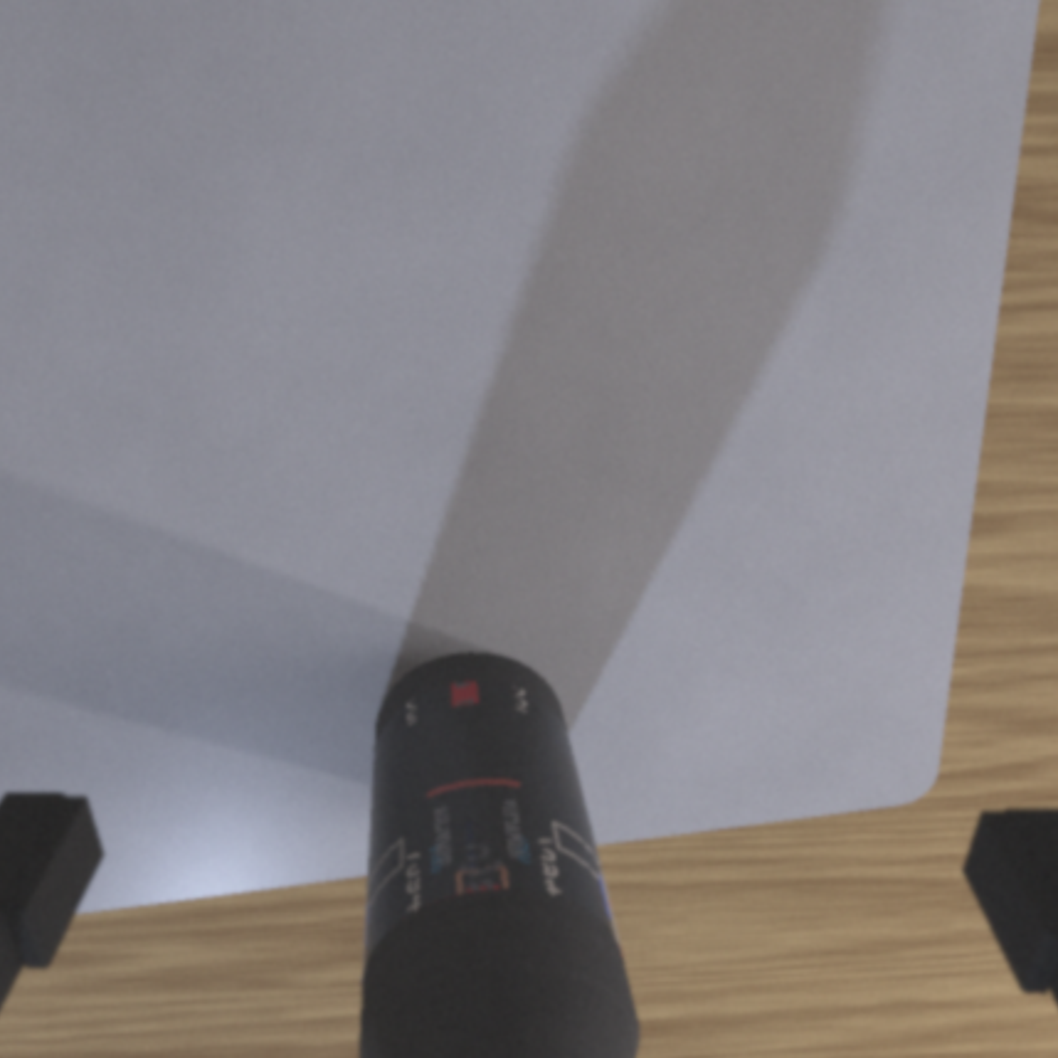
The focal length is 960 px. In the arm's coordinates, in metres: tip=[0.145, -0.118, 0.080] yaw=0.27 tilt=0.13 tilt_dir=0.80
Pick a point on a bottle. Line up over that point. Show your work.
Bottle: at (492, 960)
Where the gripper would land: (458, 407)
Error right in the picture ≈ 0.000 m
Error up in the picture ≈ -0.072 m
Picture right, in the arm's axes = (cos(yaw), sin(yaw)) = (cos(0.27), sin(0.27)) = (0.964, 0.267)
Picture up, in the arm's axes = (-sin(yaw), cos(yaw)) = (-0.267, 0.964)
Move = error right · picture right + error up · picture up = 0.000 · (0.964, 0.267) + (-0.072) · (-0.267, 0.964) = (0.019, -0.069) m
New position = tip + move = (0.145, -0.118) + (0.019, -0.069) = (0.164, -0.187) m
Length of the move = √(0.019² + (-0.069)²) = 0.072 m
Lined up before the move (within 0.02 m)? 0.072 ≥ 0.02, so no
